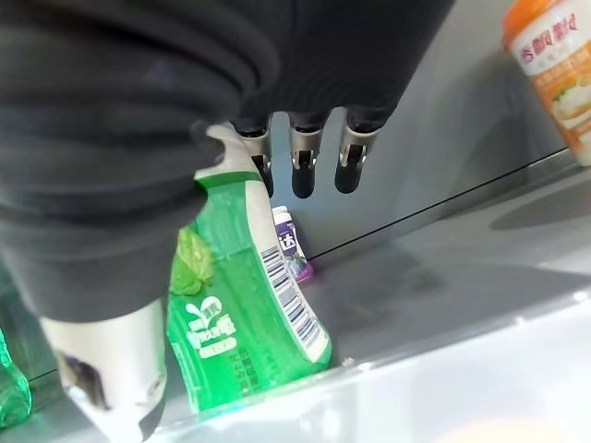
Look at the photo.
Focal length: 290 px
Question: Camera-to-point at (198, 251) range?
Answer: 9.0 centimetres

Question: Taking depth into account, what's the distance between the point at (198, 251) and the point at (486, 60)?
Answer: 37.7 centimetres

Question: closest to cam between the point at (307, 125) and the point at (181, 88)?
Answer: The point at (181, 88)

Question: the point at (530, 248) vs the point at (486, 60), which is further away
Answer: The point at (486, 60)

Question: what is distance of the point at (130, 323) to the camera
Answer: 6.5 centimetres

Question: Estimate how far from the lens the point at (230, 34) is.
Answer: 4.8 centimetres

